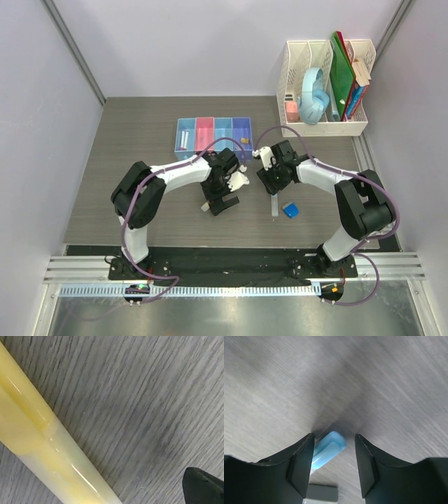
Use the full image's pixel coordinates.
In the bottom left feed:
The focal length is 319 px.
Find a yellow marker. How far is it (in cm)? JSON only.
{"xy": [29, 429], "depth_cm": 11.5}
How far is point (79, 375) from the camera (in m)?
0.121
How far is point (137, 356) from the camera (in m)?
0.118
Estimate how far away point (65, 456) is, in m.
0.131
